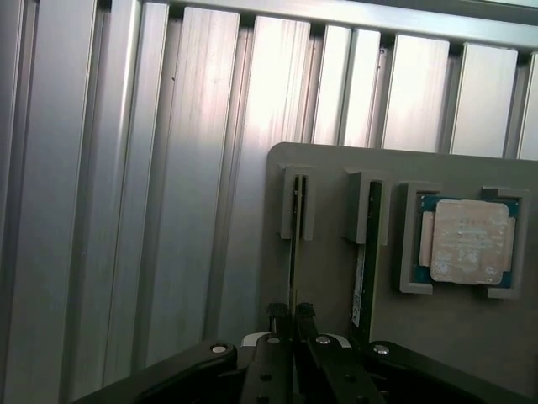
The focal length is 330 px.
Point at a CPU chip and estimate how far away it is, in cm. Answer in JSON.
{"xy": [467, 241], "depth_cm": 16.6}
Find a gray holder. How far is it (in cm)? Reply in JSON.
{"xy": [328, 252], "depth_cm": 17.7}
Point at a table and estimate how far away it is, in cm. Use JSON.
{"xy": [168, 209], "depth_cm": 18.7}
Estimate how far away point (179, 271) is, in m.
0.187
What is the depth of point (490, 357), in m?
0.181
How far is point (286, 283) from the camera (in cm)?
17.8
